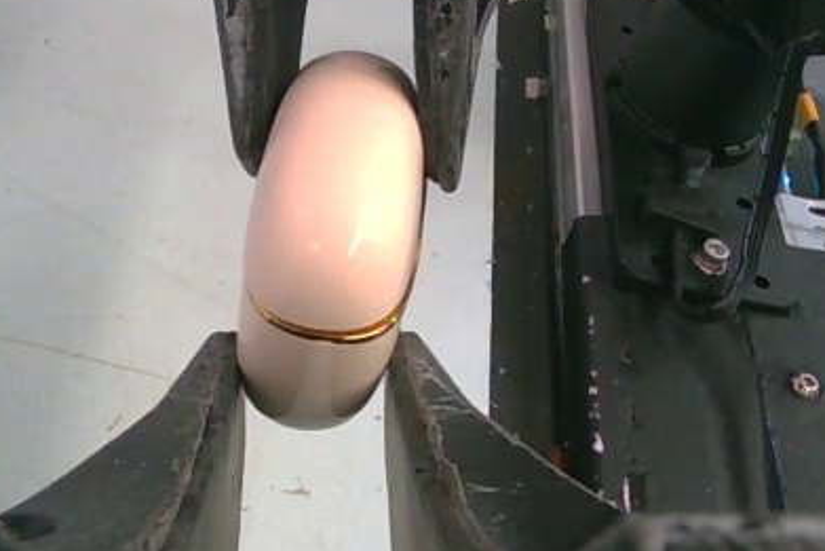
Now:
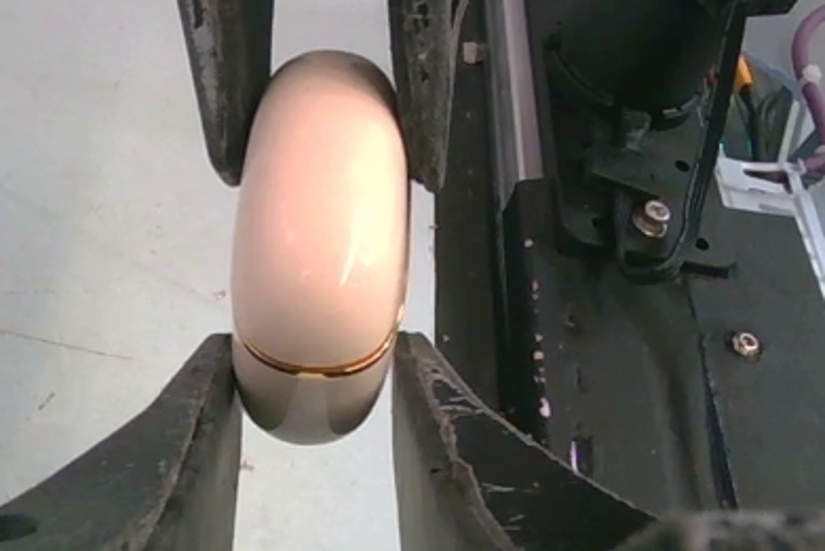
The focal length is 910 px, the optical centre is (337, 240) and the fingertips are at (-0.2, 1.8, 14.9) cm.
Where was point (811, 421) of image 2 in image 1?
out of view
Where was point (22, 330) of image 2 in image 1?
[94, 354]
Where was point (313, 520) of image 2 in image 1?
[366, 547]
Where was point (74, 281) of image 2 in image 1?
[144, 309]
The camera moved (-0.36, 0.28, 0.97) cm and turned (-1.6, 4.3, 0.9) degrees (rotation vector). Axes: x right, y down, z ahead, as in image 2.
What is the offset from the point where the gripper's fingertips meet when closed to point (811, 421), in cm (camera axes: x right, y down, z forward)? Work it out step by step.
In image 1: out of view, so can't triangulate
Depth ≈ 30.3 cm
Right of the camera = (x - centre x) × depth / focal length = (811 - 337) × 30.3 / 910 = 15.8 cm
Down from the camera = (y - centre y) × depth / focal length = (421 - 240) × 30.3 / 910 = 6.0 cm
Offset = (right, down, depth) - fingertips = (15.8, 6.0, 30.3) - (-0.2, 1.8, 14.9) = (16.0, 4.2, 15.4) cm
Between the fingers? no
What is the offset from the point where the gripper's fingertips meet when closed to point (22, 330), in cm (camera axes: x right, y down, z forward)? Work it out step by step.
In image 1: (94, 354)
Lens distortion: small
With the camera's turn undone = (94, 354) rotated by (1.6, -4.3, -0.9) degrees = (22, 335)
Disparity in y = 335 - 330 = 5 px, too small to triangulate
Depth ≈ 26.8 cm
Right of the camera = (x - centre x) × depth / focal length = (22 - 337) × 26.8 / 910 = -9.3 cm
Down from the camera = (y - centre y) × depth / focal length = (330 - 240) × 26.8 / 910 = 2.7 cm
Offset = (right, down, depth) - fingertips = (-9.3, 2.7, 26.8) - (-0.2, 1.8, 14.9) = (-9.1, 0.9, 11.9) cm
Between the fingers? no
